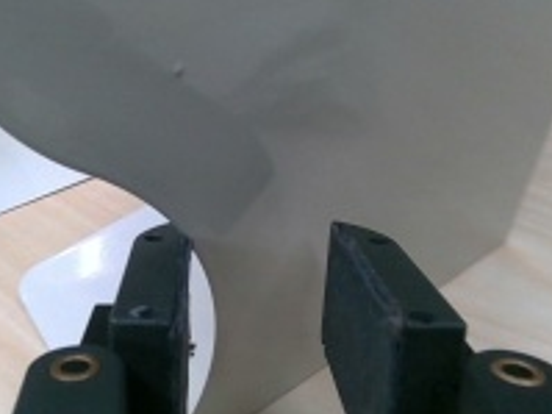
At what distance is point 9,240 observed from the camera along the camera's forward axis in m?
0.20

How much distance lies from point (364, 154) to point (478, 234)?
86 millimetres

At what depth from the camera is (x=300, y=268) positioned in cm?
12.3

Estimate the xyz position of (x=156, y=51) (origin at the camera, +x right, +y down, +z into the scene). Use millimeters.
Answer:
(-15, -19, 74)

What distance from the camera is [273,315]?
0.13m

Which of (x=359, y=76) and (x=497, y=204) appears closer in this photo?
(x=359, y=76)

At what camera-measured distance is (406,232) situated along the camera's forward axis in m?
0.16

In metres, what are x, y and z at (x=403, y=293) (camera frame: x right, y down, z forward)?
(0.016, 0.011, 0.080)

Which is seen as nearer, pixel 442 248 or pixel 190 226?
pixel 190 226

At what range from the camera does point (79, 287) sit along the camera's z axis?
0.19m

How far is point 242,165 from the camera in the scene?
9.2 centimetres

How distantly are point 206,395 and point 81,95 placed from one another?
0.08 metres

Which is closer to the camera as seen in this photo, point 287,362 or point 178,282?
point 178,282

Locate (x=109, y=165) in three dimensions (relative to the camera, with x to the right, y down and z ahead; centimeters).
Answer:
(-2.2, -0.6, 7.9)

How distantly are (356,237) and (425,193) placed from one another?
0.06 m

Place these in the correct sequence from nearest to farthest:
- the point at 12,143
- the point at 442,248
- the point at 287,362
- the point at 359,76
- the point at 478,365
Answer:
the point at 478,365 → the point at 359,76 → the point at 287,362 → the point at 442,248 → the point at 12,143

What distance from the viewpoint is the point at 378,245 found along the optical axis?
95mm

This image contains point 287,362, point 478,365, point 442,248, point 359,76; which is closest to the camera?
point 478,365

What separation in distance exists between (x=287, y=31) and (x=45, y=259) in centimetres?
14.5

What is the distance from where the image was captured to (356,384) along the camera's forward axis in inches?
3.37

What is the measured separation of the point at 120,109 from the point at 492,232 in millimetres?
145

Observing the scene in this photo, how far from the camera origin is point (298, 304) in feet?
0.44
